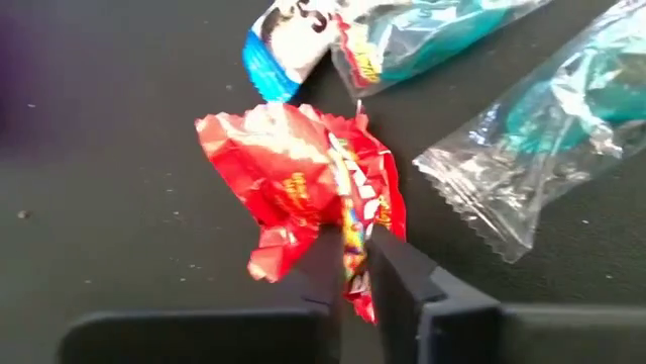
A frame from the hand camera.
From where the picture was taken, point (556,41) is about 8 centimeters away.
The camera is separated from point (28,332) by 22 centimeters.
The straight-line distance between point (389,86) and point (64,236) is 21 centimeters.
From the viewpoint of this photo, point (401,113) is 10 centimeters away.
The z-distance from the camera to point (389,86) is 10 centimeters.
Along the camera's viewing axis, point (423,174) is 10 centimeters out.
